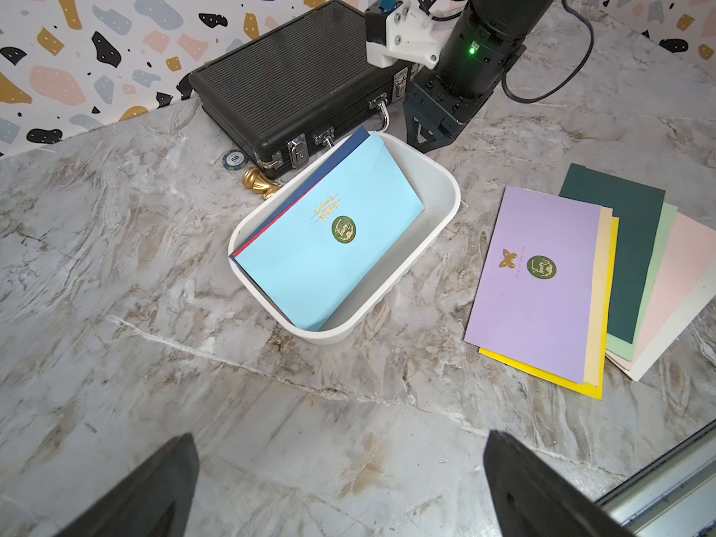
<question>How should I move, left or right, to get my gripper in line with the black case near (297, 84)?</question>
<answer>Left, I think.</answer>
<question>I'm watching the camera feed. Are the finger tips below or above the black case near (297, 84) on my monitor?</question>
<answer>In the frame, the finger tips are below the black case near (297, 84).</answer>
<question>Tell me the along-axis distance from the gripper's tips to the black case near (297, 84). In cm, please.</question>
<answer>41.7 cm or so.</answer>
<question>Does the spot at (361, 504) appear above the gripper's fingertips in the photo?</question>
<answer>No.</answer>
